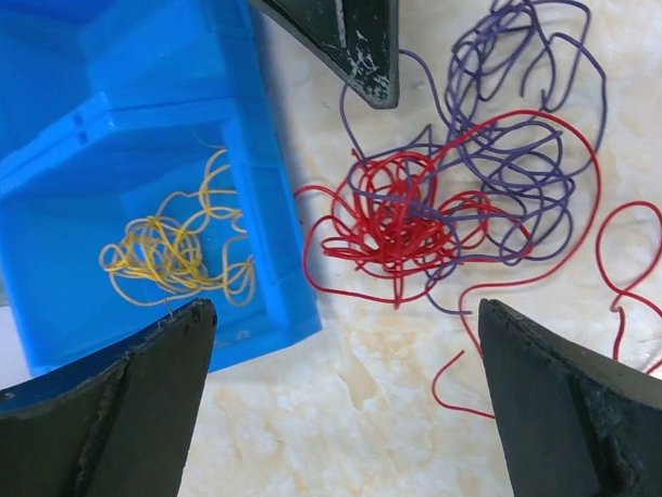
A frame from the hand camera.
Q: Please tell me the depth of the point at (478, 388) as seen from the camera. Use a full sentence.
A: Measured from the camera, the point at (478, 388) is 27.9 centimeters away.
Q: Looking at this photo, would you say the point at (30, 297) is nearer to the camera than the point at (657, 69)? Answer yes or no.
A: no
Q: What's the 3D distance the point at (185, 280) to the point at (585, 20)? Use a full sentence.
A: The direct distance between the point at (185, 280) and the point at (585, 20) works out to 31.5 centimeters.
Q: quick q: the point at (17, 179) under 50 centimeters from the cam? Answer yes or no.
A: yes
